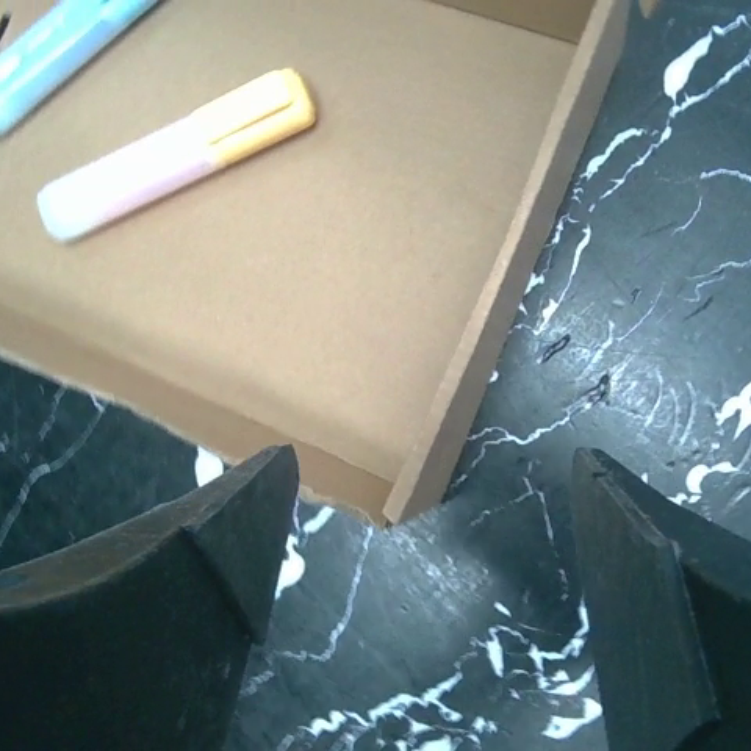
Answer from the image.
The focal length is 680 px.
1. Give me the width of the pink highlighter at pixel (262,113), please.
0.9 in.
2. wondering how long the pink highlighter at pixel (262,113) is
4.7 in.
3. For this image, determine the depth of the pink highlighter at pixel (262,113).
10.1 in.
